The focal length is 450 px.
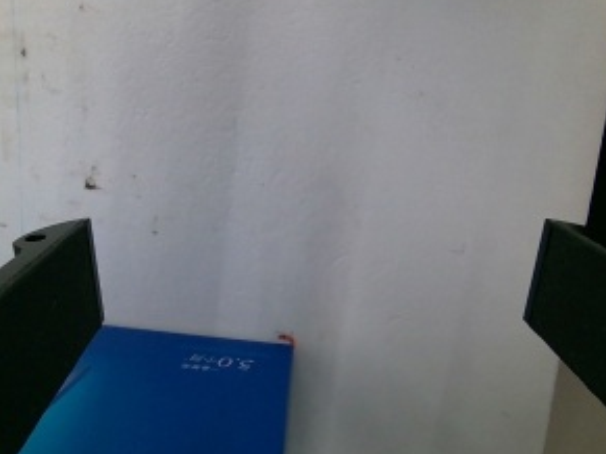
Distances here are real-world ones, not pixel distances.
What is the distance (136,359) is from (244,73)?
0.153 meters

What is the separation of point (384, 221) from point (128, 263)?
14.1 centimetres

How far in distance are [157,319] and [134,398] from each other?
67 mm

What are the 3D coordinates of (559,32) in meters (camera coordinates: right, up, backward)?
(0.122, 0.093, -0.223)

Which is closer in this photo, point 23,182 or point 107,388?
point 107,388

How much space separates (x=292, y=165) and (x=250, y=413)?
120 mm

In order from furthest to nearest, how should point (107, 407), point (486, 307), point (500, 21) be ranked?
1. point (486, 307)
2. point (500, 21)
3. point (107, 407)

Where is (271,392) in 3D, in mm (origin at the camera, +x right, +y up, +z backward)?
(-14, -75, -203)

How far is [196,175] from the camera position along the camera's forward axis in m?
0.236

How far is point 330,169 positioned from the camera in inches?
9.25

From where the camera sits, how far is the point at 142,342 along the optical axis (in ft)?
0.774

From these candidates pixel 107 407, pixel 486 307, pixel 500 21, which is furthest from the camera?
pixel 486 307

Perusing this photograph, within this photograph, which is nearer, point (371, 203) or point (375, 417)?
point (371, 203)

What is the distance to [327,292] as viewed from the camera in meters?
0.247

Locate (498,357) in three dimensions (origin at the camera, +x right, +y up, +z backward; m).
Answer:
(0.106, -0.071, -0.253)

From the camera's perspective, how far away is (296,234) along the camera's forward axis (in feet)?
0.791

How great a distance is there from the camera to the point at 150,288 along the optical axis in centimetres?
24.7

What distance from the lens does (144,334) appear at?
245mm

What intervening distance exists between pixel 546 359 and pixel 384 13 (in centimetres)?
20.1

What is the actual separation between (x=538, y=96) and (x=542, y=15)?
38mm

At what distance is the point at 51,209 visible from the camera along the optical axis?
240mm

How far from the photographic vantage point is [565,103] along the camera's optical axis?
229 millimetres

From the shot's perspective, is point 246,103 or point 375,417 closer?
point 246,103
